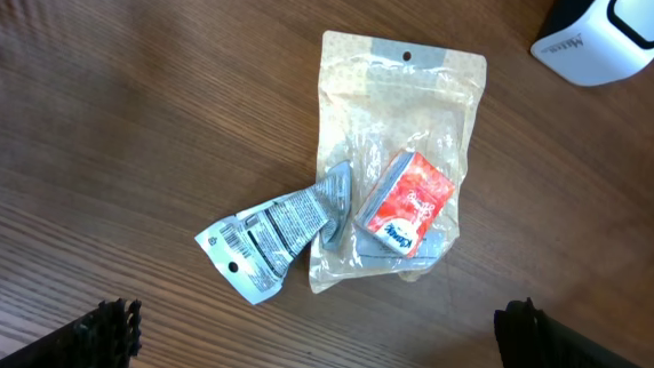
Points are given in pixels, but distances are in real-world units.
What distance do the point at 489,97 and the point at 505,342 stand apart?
1.048ft

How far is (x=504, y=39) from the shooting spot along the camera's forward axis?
0.360 meters

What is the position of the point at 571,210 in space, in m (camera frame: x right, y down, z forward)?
(0.268, 0.030, 0.412)

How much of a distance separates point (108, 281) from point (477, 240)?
34.6 centimetres

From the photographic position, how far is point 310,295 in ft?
1.129

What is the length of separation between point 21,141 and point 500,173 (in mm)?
418

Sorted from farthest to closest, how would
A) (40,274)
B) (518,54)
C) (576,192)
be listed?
(576,192) > (518,54) > (40,274)

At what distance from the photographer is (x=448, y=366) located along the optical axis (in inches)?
15.74

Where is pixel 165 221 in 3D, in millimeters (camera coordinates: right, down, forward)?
(-133, 31, 300)

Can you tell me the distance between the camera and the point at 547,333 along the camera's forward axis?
0.077 metres

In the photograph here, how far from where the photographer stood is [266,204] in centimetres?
30.2

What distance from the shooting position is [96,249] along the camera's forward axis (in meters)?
0.289

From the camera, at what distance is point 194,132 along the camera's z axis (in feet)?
0.972

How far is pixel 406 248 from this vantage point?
29.4 centimetres

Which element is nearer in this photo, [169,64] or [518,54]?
[169,64]

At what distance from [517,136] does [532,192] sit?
0.064 metres

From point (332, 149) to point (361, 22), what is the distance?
0.365 ft

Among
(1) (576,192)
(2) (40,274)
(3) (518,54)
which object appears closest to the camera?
(2) (40,274)

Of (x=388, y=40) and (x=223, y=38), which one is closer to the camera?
(x=223, y=38)

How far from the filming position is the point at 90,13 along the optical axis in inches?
10.46

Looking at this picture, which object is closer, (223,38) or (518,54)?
(223,38)

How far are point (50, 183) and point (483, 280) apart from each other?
0.407m

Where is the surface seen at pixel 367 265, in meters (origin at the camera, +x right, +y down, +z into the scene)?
(0.034, 0.070, 0.319)
